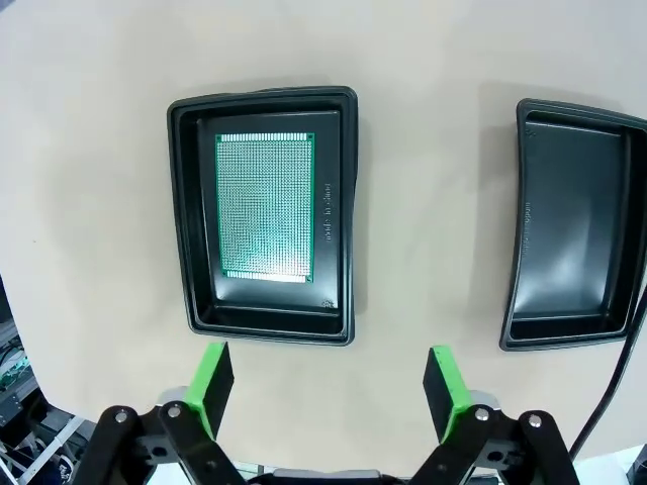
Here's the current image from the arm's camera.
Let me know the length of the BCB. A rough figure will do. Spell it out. Twelve centimetres.
